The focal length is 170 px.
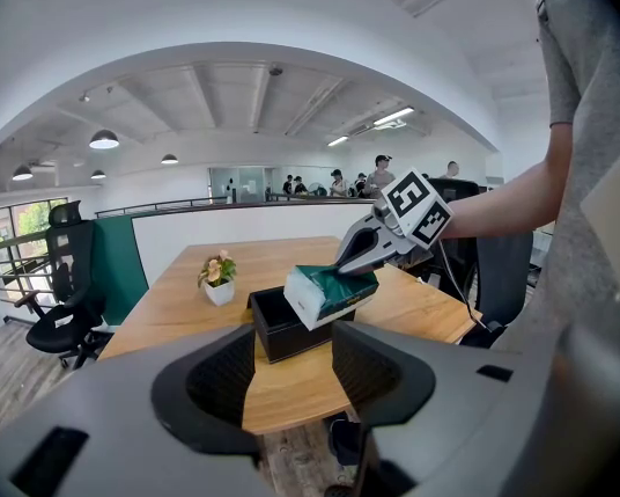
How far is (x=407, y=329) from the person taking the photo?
0.401 m

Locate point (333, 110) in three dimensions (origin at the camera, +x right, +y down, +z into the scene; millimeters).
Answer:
(776, -3935, 4179)

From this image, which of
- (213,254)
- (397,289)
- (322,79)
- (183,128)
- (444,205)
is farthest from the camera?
(183,128)

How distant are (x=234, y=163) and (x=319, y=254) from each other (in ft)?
19.871

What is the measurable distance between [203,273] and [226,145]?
649.6 centimetres

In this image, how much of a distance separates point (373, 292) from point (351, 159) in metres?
7.363

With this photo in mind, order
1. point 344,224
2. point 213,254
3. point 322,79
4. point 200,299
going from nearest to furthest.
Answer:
point 200,299, point 213,254, point 344,224, point 322,79

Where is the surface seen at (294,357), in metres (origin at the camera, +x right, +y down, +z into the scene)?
(-0.028, 0.223, 0.328)

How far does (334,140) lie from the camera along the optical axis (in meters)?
5.681

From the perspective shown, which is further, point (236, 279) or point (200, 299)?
point (236, 279)

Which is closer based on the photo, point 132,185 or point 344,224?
point 344,224

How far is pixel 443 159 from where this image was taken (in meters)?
3.600

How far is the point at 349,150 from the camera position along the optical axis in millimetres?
6465

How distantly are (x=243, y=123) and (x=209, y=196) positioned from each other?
291.5cm

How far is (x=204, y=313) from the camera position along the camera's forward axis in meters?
0.421

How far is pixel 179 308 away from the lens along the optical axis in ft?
1.366

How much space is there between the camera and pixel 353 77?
4.005 feet

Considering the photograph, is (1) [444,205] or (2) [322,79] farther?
(2) [322,79]

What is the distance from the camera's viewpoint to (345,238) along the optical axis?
12.36 inches

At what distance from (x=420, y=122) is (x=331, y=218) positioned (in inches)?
188.95

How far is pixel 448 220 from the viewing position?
0.218m

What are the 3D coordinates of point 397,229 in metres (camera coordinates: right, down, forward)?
(0.129, -0.026, 0.247)

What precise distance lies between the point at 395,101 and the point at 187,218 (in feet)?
16.000
